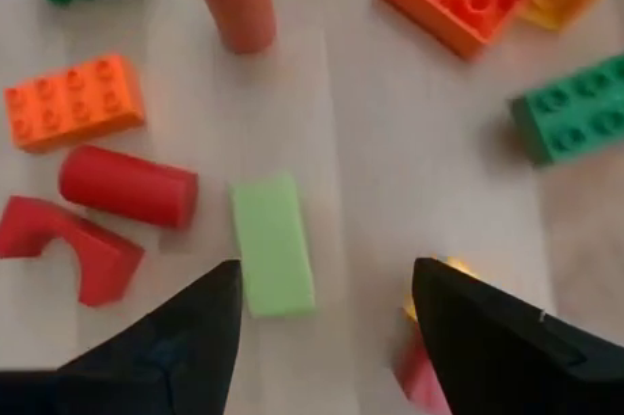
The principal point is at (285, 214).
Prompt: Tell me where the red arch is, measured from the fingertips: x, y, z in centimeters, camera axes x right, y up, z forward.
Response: (-9.2, -0.1, 8.9)

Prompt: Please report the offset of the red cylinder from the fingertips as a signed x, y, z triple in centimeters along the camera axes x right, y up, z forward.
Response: (-8.1, 3.1, 9.2)

